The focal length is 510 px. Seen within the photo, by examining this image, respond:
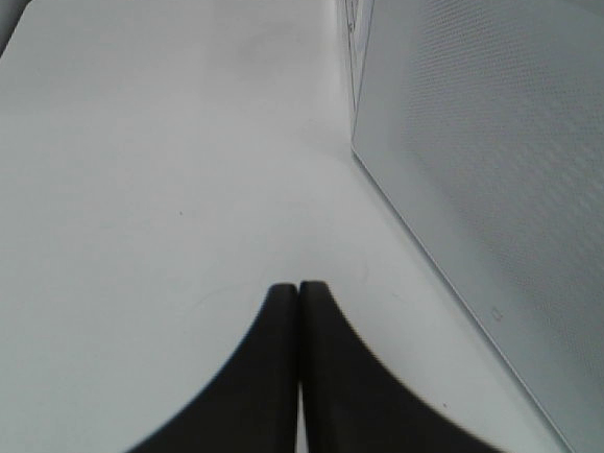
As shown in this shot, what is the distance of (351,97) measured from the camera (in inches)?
18.46

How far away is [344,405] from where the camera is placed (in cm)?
7.2

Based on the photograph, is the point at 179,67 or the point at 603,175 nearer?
the point at 603,175

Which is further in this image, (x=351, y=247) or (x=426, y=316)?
(x=351, y=247)

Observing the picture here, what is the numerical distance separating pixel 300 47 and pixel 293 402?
0.477 meters

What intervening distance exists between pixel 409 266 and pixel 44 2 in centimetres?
47.6

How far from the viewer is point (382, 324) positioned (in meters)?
0.346

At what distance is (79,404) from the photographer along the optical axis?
31.5 centimetres

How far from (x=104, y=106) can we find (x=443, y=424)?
1.503ft

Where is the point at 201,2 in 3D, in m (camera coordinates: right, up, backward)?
(-0.108, 0.241, -0.550)

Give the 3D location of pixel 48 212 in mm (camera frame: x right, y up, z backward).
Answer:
(-193, 11, -394)

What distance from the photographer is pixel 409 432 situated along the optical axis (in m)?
0.064

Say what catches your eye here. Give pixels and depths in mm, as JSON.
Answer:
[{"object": "white tabletop", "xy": [154, 173], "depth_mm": 417}]

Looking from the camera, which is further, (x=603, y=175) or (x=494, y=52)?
(x=494, y=52)

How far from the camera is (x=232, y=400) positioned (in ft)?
0.244

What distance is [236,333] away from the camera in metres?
0.341

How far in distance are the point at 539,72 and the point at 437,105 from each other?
0.258 ft

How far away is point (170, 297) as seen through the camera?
0.355 meters
